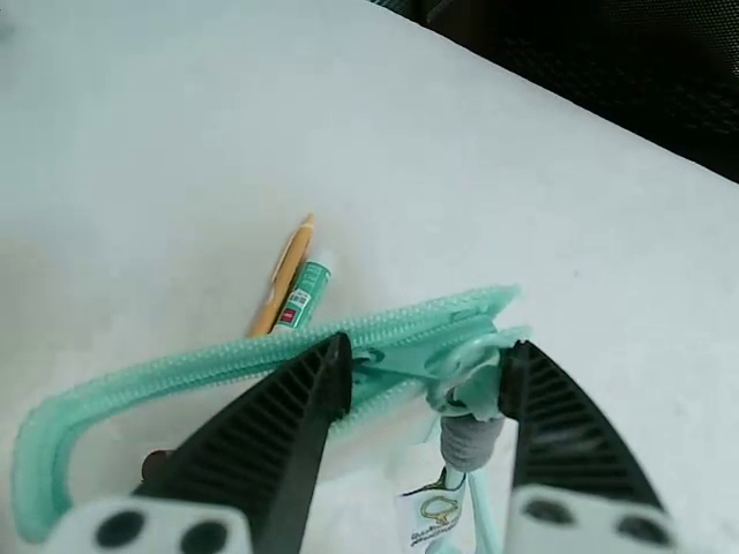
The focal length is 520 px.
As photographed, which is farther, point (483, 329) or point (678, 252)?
point (678, 252)

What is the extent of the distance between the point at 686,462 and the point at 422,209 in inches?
8.77

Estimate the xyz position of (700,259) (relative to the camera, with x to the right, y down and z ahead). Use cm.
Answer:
(21.6, -1.2, 35.3)

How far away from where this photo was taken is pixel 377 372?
0.489 feet

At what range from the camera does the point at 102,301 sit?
32.4 centimetres

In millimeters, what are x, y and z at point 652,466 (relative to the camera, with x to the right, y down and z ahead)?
(159, 110, 304)

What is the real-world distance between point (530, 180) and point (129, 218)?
276 millimetres

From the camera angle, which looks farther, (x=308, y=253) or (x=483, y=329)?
(x=308, y=253)

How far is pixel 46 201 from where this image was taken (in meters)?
0.348

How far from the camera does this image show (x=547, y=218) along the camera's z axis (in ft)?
1.182

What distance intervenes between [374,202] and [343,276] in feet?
0.194

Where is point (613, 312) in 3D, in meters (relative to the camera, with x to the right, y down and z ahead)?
(0.150, 0.022, 0.336)

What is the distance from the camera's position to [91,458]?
0.948 feet

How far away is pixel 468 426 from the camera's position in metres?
0.148

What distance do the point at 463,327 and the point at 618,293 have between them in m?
0.234

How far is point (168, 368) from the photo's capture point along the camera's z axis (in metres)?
0.138

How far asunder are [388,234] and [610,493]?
27.8cm

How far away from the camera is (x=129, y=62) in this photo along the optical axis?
39.5cm

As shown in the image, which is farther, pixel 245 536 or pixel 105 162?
pixel 105 162

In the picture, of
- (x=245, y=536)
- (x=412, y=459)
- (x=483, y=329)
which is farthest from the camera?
(x=412, y=459)

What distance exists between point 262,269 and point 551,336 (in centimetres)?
18.9

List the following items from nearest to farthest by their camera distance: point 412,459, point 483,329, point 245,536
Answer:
point 245,536 < point 483,329 < point 412,459

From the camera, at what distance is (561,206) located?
14.35 inches
